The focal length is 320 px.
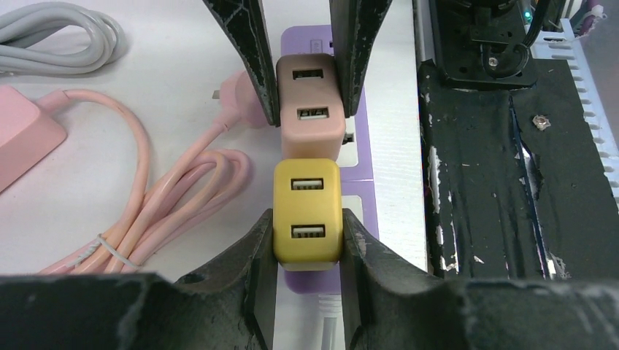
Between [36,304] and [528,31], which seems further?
[528,31]

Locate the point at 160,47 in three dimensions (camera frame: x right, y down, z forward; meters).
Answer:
(-0.124, -0.104, 0.252)

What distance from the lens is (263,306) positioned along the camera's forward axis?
8.8 cm

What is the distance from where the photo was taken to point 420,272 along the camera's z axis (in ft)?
0.26

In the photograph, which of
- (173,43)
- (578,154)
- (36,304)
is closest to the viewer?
(36,304)

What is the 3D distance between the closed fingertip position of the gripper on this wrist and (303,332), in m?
0.07

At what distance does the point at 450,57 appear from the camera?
235mm

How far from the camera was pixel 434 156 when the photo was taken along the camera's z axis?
212 millimetres

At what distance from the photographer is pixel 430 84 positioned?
23.6 centimetres

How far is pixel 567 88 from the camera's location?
0.23 metres

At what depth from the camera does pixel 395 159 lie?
21.2 centimetres

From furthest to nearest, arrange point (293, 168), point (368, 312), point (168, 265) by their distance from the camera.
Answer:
point (168, 265) → point (293, 168) → point (368, 312)

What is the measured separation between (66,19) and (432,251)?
29.0 centimetres

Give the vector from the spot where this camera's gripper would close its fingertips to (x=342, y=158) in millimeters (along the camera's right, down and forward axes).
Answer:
(17, -28, 24)

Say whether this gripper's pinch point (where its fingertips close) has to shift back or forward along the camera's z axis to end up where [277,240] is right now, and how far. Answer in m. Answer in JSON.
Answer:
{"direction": "back", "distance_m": 0.037}

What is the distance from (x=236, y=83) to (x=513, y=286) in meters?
0.20

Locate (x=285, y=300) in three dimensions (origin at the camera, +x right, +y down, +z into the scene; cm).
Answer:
(-1.6, 7.0, 17.6)

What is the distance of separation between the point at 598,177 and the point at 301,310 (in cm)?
20.8

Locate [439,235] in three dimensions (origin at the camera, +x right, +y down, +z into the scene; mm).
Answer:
(75, 36, 190)

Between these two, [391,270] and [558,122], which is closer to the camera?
[391,270]

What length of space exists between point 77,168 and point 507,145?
0.956ft

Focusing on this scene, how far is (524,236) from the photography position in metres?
0.19

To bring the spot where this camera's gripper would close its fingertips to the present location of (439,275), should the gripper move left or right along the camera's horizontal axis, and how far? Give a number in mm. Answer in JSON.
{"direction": "right", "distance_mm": 74}

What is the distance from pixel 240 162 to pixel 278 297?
82 mm

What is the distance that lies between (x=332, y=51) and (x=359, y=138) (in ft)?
0.20

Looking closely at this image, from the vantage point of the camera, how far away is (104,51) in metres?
0.23

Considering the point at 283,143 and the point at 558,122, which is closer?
the point at 283,143
